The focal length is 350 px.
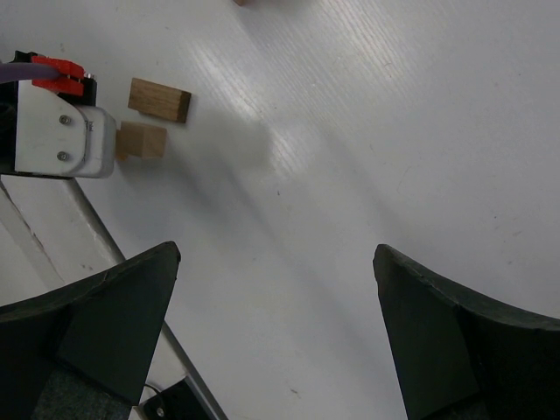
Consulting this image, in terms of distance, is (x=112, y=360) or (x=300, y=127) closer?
(x=112, y=360)

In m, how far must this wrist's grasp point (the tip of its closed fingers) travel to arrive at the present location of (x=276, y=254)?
0.17

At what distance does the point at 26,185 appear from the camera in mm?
411

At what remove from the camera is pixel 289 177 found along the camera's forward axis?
30.6 cm

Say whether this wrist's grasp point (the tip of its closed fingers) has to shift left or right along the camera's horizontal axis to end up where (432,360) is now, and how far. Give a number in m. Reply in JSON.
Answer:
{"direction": "right", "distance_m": 0.043}

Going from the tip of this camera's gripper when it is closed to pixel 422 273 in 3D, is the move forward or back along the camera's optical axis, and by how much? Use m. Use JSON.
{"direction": "back", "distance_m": 0.043}

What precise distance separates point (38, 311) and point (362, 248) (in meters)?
0.25

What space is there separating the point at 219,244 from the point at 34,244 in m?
0.26

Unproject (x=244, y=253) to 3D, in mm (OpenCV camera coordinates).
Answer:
(-41, 43, 332)

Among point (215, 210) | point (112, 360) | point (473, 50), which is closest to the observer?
point (112, 360)

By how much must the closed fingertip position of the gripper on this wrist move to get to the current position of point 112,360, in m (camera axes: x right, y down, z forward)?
(-0.044, 0.025, -0.053)

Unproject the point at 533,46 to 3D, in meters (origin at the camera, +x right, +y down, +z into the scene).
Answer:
(0.169, -0.111, 0.234)

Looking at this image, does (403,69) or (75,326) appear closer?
(75,326)

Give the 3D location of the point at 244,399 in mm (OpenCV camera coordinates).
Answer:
(-44, 200, 357)

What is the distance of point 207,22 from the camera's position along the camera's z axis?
31.0cm

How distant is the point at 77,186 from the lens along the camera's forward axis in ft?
1.29

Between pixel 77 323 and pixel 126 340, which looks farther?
pixel 126 340

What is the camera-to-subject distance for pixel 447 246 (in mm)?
271

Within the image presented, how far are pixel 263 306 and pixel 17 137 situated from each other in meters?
0.23

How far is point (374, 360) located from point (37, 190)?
420 millimetres

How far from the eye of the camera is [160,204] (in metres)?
0.36

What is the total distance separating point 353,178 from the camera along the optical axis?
288 millimetres

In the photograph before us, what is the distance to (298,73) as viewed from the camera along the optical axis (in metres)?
0.29

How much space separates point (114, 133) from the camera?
0.697ft

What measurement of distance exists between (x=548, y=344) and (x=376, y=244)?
0.796ft

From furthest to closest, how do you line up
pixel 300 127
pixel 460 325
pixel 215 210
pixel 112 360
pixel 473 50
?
pixel 215 210, pixel 300 127, pixel 473 50, pixel 112 360, pixel 460 325

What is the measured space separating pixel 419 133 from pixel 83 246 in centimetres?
37.6
